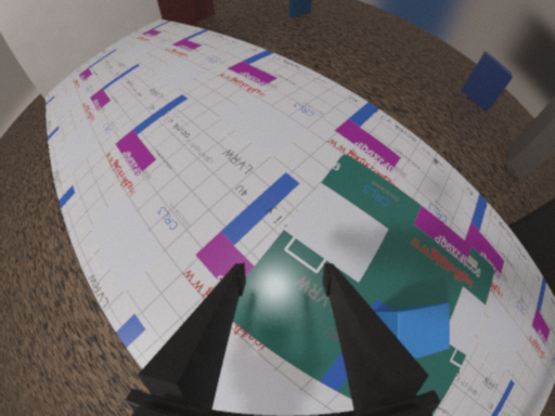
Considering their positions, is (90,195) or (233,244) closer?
(233,244)

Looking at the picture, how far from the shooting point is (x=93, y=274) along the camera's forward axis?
0.25 m

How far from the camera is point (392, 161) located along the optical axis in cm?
33.0

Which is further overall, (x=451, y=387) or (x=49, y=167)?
(x=49, y=167)

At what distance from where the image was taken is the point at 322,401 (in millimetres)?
195

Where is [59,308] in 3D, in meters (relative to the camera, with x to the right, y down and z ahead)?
(-1.295, 0.595, 0.816)

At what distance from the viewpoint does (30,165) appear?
1.25 meters

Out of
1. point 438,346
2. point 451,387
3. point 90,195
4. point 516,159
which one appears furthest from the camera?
point 516,159

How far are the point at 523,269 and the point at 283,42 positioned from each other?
236.8cm

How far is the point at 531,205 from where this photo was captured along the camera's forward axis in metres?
1.15

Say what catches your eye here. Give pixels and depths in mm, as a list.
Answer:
- block (420,327): 173 mm

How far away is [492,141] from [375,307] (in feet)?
7.78

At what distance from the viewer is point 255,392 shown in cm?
20.0

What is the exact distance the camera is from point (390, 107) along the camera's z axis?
144.8 cm

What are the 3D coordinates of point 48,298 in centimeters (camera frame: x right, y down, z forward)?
(-143.1, 56.5, 82.7)

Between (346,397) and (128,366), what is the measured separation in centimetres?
111.4

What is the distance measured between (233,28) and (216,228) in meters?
2.71

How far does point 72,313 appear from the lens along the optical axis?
2.681 ft
